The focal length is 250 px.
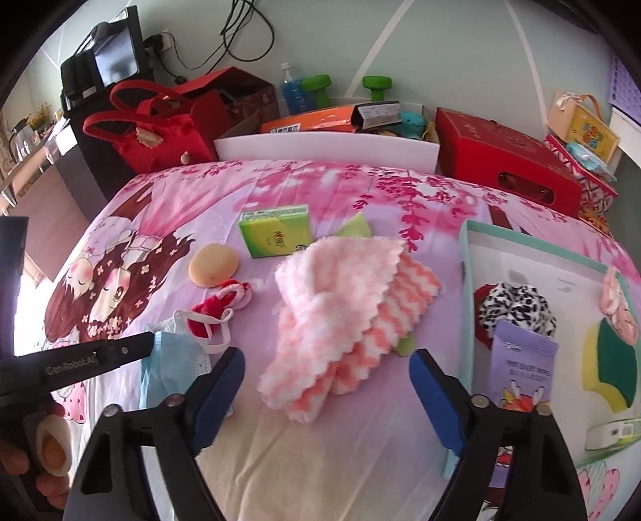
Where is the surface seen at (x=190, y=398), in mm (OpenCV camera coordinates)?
(-47, 40, 70)

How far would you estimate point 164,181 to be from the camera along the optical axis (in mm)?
373

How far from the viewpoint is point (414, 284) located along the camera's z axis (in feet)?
0.655

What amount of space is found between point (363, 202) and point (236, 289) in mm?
178

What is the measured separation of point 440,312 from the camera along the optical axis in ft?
0.623

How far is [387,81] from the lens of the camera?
16.62 inches

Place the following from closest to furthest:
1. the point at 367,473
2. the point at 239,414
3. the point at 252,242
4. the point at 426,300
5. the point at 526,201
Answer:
the point at 367,473 → the point at 239,414 → the point at 426,300 → the point at 252,242 → the point at 526,201

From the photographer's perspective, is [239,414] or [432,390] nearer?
[432,390]

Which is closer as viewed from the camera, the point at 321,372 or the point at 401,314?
the point at 321,372

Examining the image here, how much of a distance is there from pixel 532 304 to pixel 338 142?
0.348 metres

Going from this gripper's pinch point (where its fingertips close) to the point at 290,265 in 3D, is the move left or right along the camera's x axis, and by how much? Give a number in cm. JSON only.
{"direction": "left", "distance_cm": 2.8}

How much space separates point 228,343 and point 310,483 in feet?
0.406

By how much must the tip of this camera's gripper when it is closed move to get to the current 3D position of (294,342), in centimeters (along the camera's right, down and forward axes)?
(-2.0, 0.1, 2.2)

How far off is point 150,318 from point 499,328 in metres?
0.295

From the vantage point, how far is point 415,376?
9.9cm

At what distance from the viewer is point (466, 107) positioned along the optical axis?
17.37 inches

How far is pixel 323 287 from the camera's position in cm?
17.5

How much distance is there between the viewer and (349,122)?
0.314 m

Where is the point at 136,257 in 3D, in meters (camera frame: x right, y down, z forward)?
(-0.251, -0.034, 0.256)

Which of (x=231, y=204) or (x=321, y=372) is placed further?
(x=231, y=204)

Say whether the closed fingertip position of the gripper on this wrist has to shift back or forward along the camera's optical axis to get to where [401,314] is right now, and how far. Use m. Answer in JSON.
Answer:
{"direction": "forward", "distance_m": 0.040}

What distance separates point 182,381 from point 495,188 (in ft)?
1.714

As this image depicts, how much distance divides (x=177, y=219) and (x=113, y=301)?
14.4 centimetres

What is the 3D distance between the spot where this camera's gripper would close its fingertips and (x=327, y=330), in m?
0.018

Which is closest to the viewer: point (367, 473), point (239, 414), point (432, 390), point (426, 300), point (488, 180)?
point (432, 390)

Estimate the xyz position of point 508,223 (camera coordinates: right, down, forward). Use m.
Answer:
(0.238, -0.078, 0.249)

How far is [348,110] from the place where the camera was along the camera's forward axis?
12.25 inches
